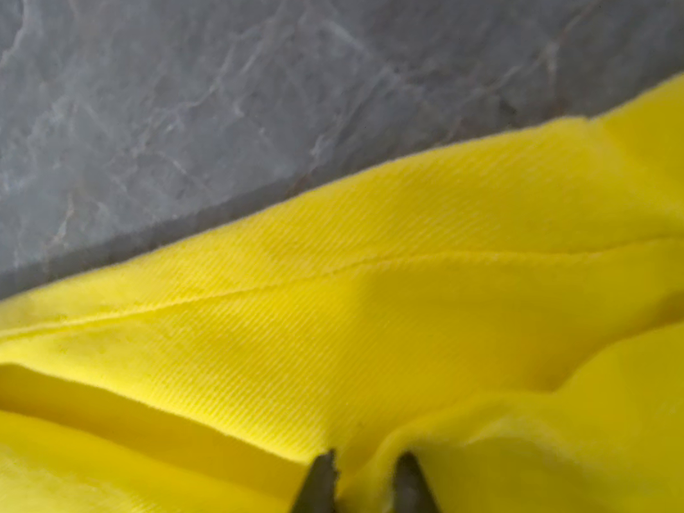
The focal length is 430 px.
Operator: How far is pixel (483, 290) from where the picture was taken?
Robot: About 8.0 cm.
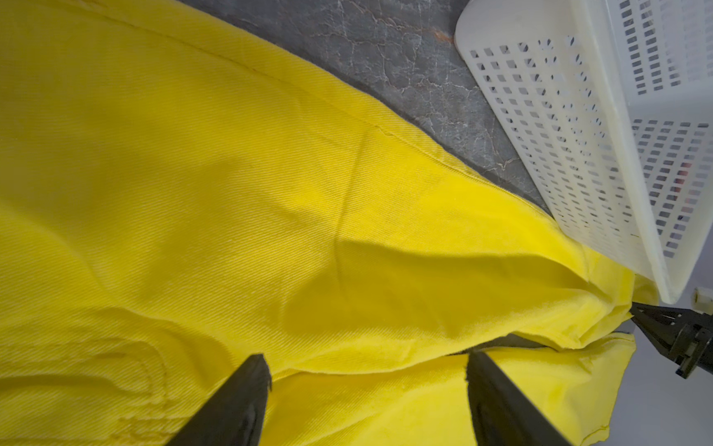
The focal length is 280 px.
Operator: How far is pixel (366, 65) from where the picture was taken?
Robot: About 17.8 cm.
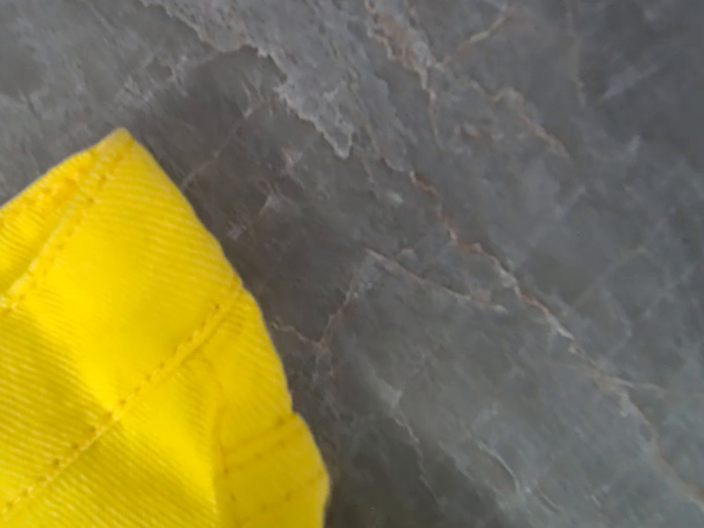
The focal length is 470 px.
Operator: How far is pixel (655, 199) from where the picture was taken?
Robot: About 12.4 cm.
